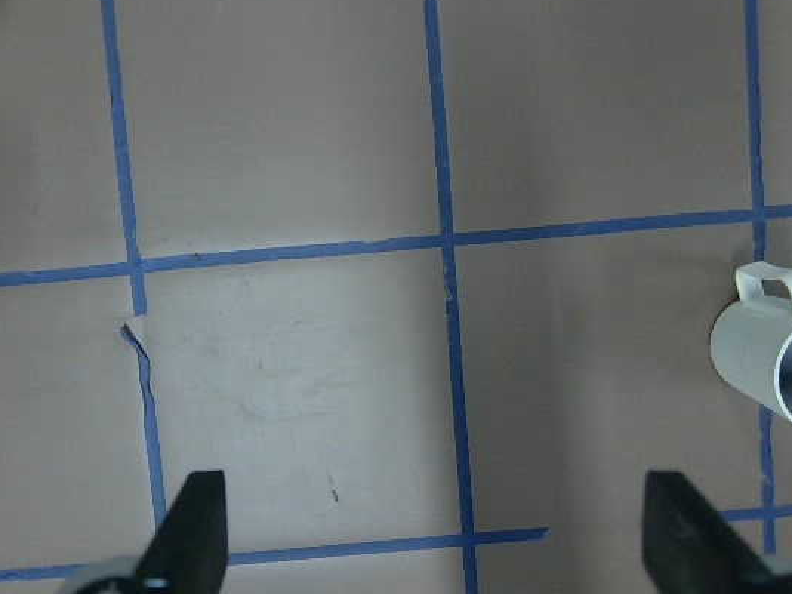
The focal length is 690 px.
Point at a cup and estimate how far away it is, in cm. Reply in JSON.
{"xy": [779, 348], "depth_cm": 44.6}
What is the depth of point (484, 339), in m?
0.536
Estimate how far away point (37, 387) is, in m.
0.535
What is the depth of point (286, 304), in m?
0.532
